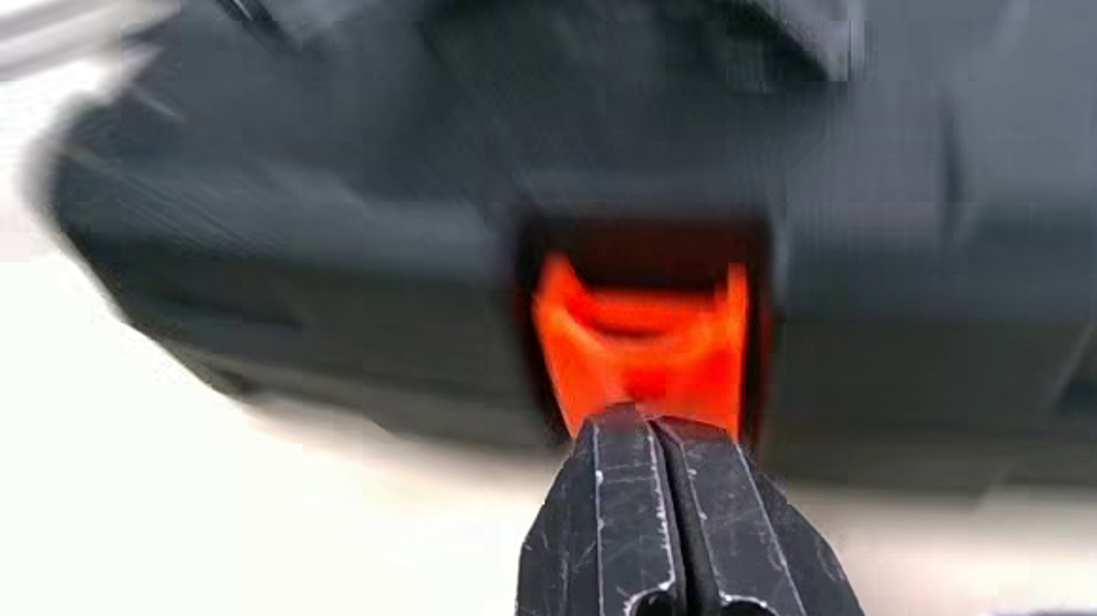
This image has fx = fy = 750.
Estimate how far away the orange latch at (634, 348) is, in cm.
10.6
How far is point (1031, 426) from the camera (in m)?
0.103
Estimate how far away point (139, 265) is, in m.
0.124
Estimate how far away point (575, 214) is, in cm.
9.9
